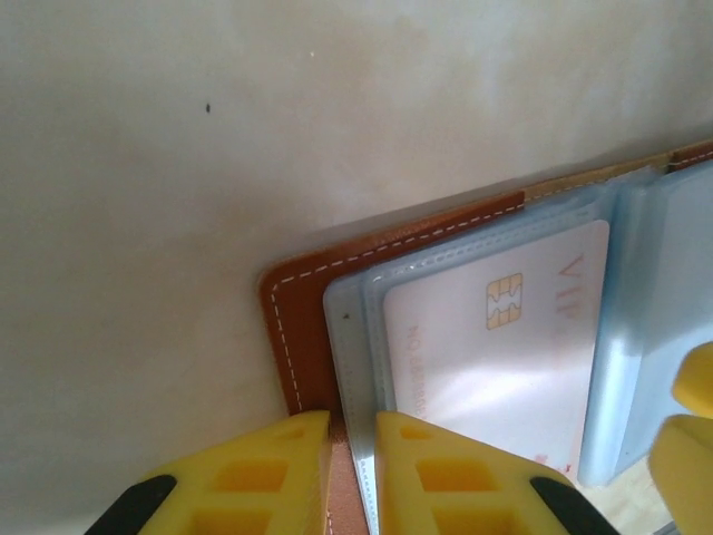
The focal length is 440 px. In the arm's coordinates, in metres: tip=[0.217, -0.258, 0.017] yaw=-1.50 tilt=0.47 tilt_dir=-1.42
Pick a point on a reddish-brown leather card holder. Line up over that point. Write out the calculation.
Reddish-brown leather card holder: pixel (299, 336)
Spot straight below the gripper: (352, 431)
Error right in the picture ≈ -0.010 m
Error up in the picture ≈ 0.026 m
Picture right, in the arm's axes = (cos(yaw), sin(yaw)) = (cos(-1.50), sin(-1.50)) = (0.071, -0.997)
Picture up, in the arm's axes = (-sin(yaw), cos(yaw)) = (0.997, 0.071)
Move = error right × picture right + error up × picture up = -0.010 × (0.071, -0.997) + 0.026 × (0.997, 0.071) = (0.025, 0.012) m
New position = tip + move = (0.217, -0.258) + (0.025, 0.012) = (0.242, -0.246) m
Length of the move = √(0.025² + 0.012²) = 0.028 m
Lined up already (within 0.02 m)? 0.028 ≥ 0.02, so no
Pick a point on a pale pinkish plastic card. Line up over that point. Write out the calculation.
Pale pinkish plastic card: pixel (490, 369)
Spot straight below the gripper: (352, 431)
Error right in the picture ≈ 0.031 m
Error up in the picture ≈ 0.010 m
Picture right, in the arm's axes = (cos(yaw), sin(yaw)) = (cos(-1.50), sin(-1.50)) = (0.071, -0.997)
Picture up, in the arm's axes = (-sin(yaw), cos(yaw)) = (0.997, 0.071)
Move = error right × picture right + error up × picture up = 0.031 × (0.071, -0.997) + 0.010 × (0.997, 0.071) = (0.012, -0.030) m
New position = tip + move = (0.217, -0.258) + (0.012, -0.030) = (0.229, -0.288) m
Length of the move = √(0.012² + (-0.030)²) = 0.032 m
Lined up already (within 0.02 m)? 0.032 ≥ 0.02, so no
